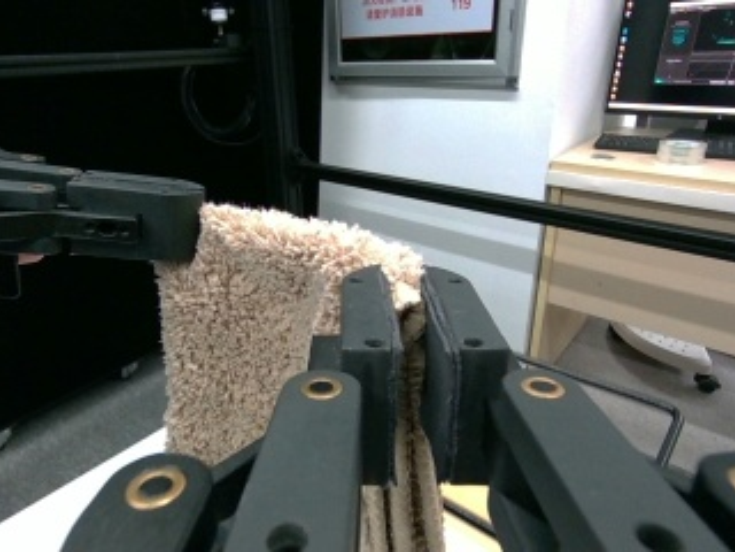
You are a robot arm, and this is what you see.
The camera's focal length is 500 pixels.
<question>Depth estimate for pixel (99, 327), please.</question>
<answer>1.57 metres</answer>
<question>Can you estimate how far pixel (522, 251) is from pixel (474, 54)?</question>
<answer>0.55 metres</answer>
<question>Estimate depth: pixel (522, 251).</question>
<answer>1.44 metres</answer>
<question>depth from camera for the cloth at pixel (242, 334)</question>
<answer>0.17 metres</answer>
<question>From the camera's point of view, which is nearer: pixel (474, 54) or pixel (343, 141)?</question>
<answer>pixel (474, 54)</answer>
